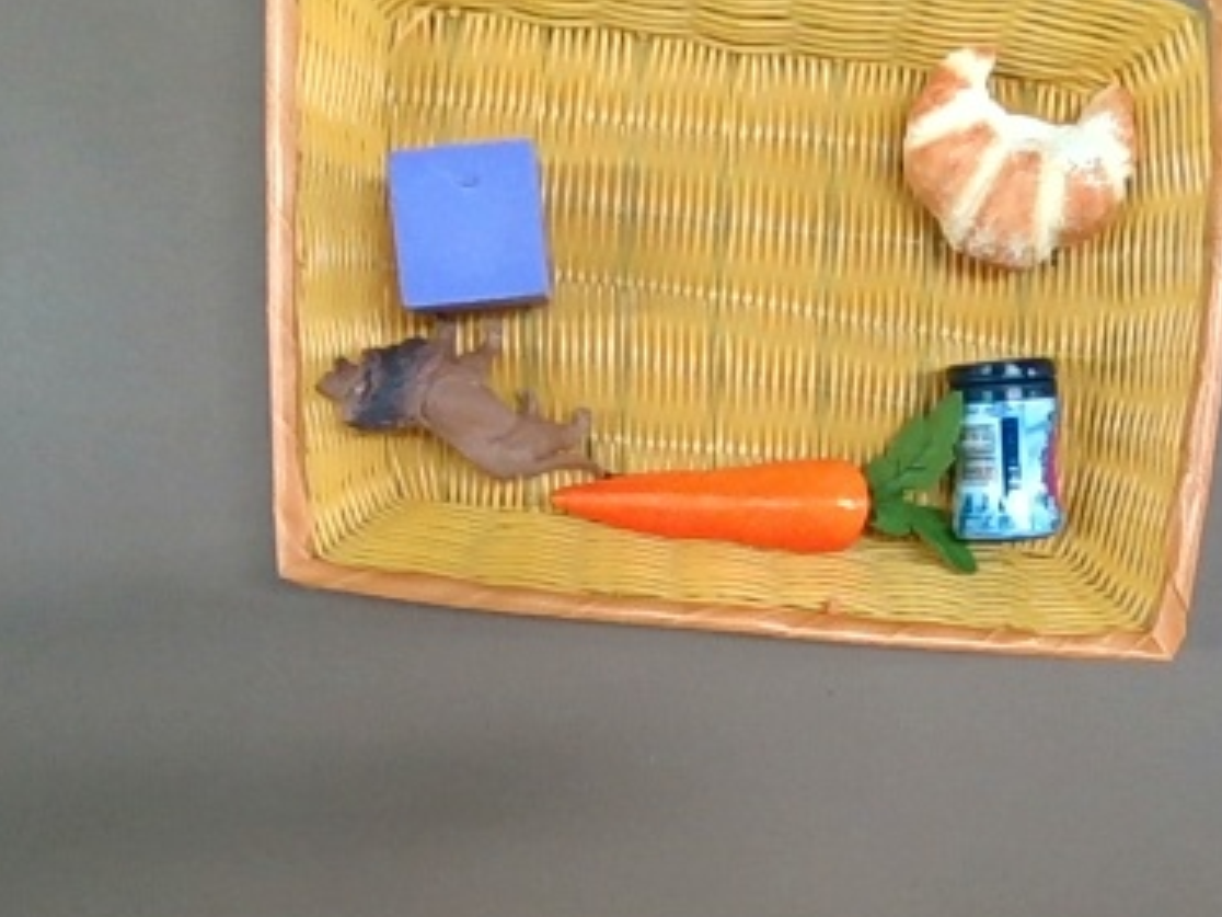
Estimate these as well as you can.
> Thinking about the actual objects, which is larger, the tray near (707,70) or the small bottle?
the tray
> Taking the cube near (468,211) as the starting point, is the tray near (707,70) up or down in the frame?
up
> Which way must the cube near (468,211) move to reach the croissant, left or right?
right
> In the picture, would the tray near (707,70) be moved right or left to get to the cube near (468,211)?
left
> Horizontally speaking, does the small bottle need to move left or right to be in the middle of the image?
left
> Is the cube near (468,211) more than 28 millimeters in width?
yes
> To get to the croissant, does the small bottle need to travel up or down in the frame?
up
